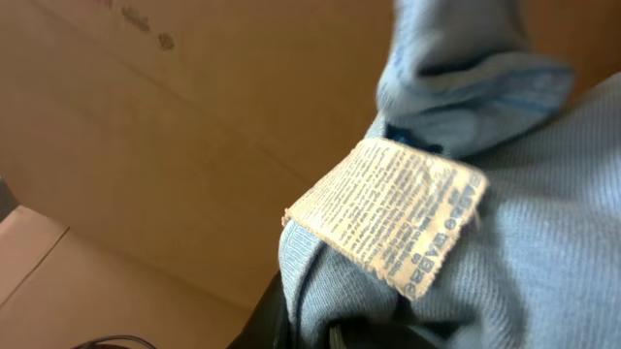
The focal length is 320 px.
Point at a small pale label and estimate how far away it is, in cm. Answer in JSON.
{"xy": [389, 207], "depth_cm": 7.3}
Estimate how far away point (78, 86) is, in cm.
30.9
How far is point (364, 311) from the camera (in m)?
0.065
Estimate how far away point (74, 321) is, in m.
0.865
